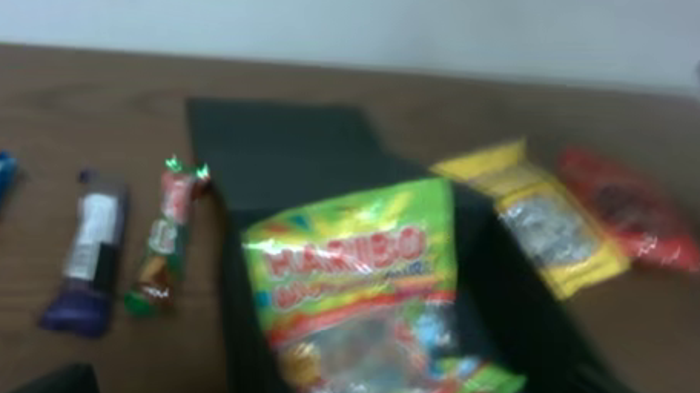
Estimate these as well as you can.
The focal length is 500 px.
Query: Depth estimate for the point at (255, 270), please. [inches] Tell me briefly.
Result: I'd say 11.8 inches.
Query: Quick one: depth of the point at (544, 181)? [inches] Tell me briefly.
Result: The camera is 19.4 inches from the point at (544, 181).
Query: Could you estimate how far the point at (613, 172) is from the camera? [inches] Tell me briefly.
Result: It's roughly 22.7 inches from the lens.
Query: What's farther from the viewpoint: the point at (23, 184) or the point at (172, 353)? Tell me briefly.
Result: I'd go with the point at (23, 184).
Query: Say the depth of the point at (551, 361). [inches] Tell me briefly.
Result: The point at (551, 361) sits about 12.3 inches away.
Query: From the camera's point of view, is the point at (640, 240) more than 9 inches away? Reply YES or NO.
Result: YES
